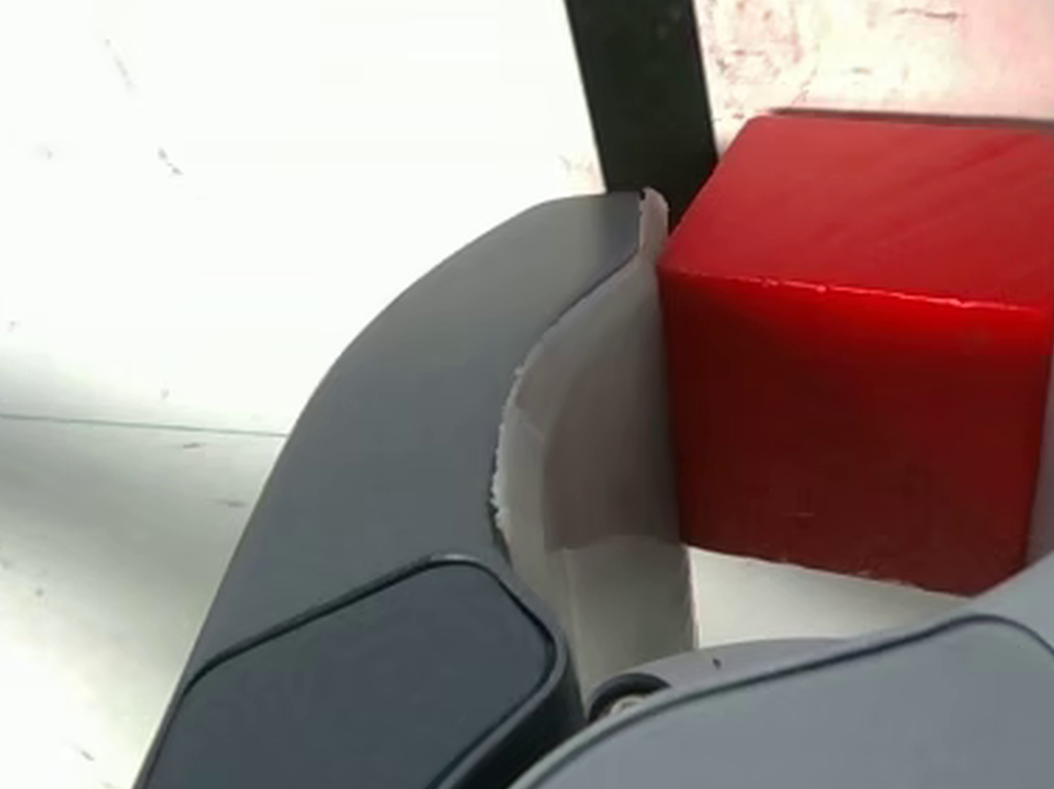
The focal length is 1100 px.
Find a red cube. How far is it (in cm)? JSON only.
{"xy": [863, 266], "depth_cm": 11.2}
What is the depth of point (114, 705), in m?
0.307
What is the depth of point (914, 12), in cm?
13.7
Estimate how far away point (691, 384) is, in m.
0.118
